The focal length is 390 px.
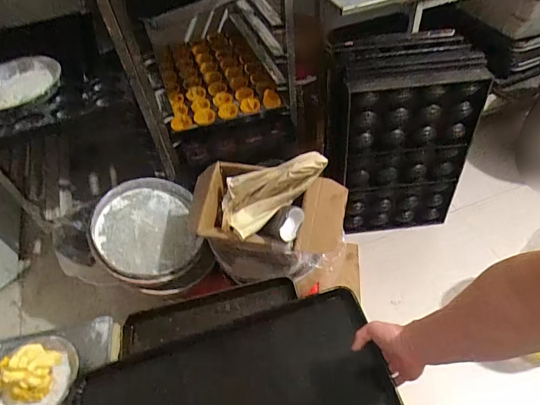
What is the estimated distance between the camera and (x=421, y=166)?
1265 millimetres

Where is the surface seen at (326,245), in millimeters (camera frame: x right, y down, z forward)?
(133, 101, 911)

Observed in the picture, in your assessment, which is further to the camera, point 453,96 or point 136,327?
point 453,96

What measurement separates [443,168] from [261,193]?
0.693m

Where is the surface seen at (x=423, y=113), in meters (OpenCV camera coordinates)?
(0.455, -0.264, 1.146)

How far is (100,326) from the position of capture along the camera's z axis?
1188 millimetres

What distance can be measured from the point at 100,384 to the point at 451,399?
93.6cm

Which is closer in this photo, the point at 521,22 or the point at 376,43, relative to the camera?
the point at 376,43

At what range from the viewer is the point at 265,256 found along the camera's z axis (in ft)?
3.427

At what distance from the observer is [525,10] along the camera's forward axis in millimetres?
1477

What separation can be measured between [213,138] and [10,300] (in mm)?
890

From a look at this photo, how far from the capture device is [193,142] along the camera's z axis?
1323 millimetres

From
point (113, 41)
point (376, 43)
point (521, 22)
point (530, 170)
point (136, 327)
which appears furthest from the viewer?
point (530, 170)

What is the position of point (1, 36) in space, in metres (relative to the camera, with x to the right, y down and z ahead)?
(-0.821, -0.508, 1.235)

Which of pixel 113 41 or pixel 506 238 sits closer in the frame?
pixel 113 41

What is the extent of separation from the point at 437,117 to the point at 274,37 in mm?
574

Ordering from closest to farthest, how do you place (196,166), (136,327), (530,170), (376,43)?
1. (136,327)
2. (376,43)
3. (196,166)
4. (530,170)

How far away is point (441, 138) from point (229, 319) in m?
0.838

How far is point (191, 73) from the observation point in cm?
143.1

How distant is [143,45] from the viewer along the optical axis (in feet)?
3.547

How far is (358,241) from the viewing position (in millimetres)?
1466

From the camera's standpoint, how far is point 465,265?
1.557 metres

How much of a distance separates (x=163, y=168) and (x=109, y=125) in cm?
24.4
